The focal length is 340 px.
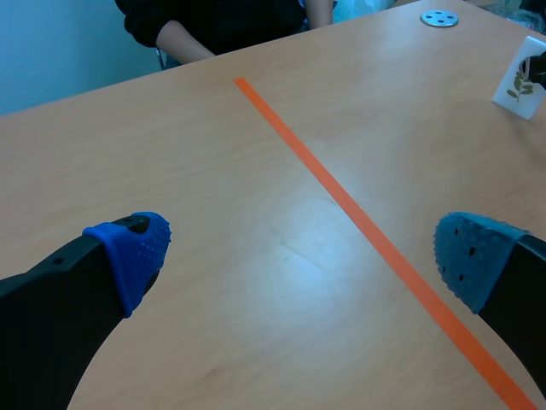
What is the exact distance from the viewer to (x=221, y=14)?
0.811m

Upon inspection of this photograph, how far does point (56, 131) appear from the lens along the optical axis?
502 millimetres

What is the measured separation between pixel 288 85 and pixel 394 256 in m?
0.348

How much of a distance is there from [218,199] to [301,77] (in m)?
0.297

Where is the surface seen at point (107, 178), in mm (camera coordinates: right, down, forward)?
(-222, -43, 439)

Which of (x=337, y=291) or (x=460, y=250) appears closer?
(x=460, y=250)

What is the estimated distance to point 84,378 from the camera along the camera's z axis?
0.291 meters

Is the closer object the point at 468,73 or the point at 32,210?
the point at 32,210

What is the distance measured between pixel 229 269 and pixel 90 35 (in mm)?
859

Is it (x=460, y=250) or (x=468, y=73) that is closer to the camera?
(x=460, y=250)

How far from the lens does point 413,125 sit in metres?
0.494

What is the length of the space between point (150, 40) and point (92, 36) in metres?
0.180

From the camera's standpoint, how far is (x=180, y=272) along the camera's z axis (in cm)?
35.2

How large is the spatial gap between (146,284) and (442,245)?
3.62 inches

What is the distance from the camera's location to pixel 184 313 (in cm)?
32.5

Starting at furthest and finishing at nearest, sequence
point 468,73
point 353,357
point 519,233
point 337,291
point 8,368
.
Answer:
point 468,73
point 337,291
point 353,357
point 519,233
point 8,368

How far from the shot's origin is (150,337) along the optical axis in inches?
12.28

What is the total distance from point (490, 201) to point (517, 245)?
1.253 feet

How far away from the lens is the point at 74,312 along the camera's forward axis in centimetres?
7.5

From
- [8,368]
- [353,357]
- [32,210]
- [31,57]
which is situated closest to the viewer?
[8,368]

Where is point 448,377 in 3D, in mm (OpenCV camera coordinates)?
(147, 142, 283)

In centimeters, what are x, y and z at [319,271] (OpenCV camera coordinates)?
(4.5, 6.2, 34.9)

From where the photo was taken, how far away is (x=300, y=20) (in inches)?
37.04
